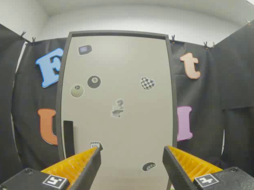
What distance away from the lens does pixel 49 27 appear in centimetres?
153.1

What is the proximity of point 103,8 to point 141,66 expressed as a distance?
1.954 meters

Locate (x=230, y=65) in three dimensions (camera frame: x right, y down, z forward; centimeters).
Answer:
(90.9, -31.2, 88.2)

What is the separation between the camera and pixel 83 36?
464 millimetres

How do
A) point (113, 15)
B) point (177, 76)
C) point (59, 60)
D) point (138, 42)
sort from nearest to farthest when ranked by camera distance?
point (138, 42) → point (59, 60) → point (177, 76) → point (113, 15)

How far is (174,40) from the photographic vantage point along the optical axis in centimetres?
113.0

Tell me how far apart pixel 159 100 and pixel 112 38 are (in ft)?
1.052

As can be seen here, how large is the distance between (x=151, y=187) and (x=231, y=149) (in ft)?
3.208

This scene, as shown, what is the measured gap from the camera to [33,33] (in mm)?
1307

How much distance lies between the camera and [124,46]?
452 mm

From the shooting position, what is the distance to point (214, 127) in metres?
0.981

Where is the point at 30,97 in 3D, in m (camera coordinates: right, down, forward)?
(-0.747, 0.009, 0.834)

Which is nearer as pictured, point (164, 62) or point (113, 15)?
point (164, 62)

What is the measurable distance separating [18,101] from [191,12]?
2.768m

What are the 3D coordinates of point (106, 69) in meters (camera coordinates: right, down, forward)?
(-0.066, -0.097, 0.426)

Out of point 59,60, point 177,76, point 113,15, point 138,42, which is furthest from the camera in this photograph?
point 113,15

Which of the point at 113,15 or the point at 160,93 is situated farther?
the point at 113,15

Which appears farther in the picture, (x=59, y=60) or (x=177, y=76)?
(x=177, y=76)

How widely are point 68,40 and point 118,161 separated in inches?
21.47

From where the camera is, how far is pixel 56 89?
88.2 centimetres

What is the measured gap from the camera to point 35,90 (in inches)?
33.71

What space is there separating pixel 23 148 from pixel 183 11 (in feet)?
9.567

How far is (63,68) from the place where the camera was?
1.373 feet
